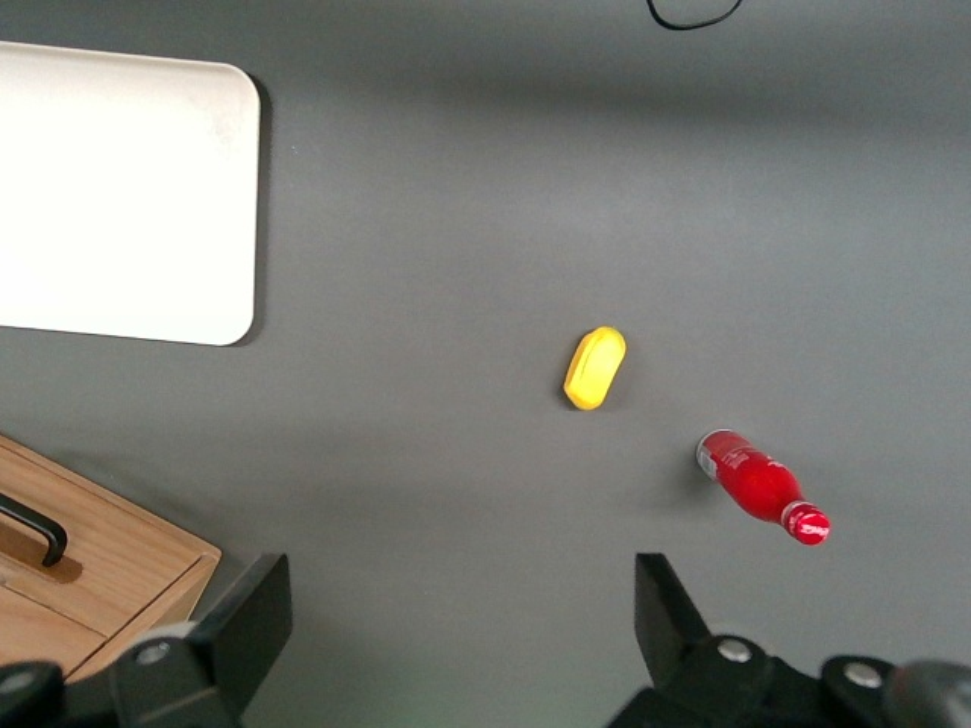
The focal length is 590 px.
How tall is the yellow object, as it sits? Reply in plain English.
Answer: I'd say 4.6 centimetres.
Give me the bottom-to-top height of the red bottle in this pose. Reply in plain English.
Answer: Its top is 18.7 centimetres up.
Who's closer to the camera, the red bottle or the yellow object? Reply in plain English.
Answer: Pretty sure it's the red bottle.
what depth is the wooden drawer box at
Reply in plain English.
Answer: I'd say 51.8 centimetres.
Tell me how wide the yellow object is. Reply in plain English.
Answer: About 4.1 centimetres across.
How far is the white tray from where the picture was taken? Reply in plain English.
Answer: The white tray sits about 56.2 centimetres away.
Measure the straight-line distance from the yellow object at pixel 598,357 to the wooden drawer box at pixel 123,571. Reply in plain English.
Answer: Around 47.2 centimetres.
